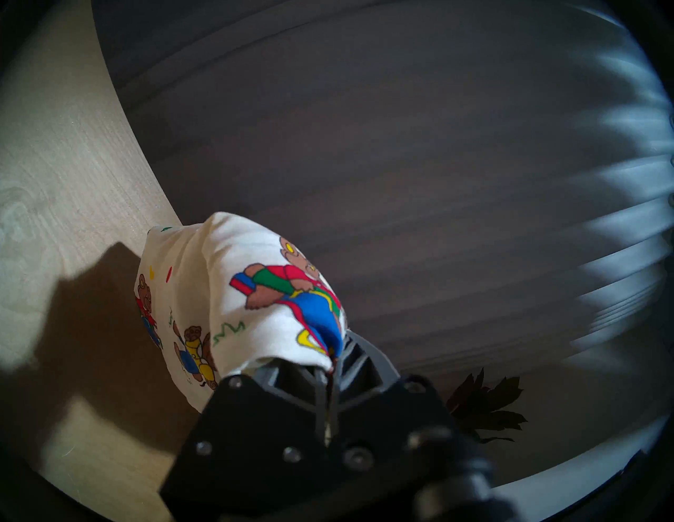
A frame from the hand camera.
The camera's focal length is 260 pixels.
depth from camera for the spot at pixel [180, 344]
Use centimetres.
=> 14.6 cm
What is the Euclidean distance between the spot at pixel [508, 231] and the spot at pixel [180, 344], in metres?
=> 1.033 m
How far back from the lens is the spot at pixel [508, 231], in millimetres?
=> 865 mm
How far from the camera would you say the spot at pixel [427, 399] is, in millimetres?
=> 69 mm
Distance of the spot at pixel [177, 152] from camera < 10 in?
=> No
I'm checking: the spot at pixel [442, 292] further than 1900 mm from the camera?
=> No
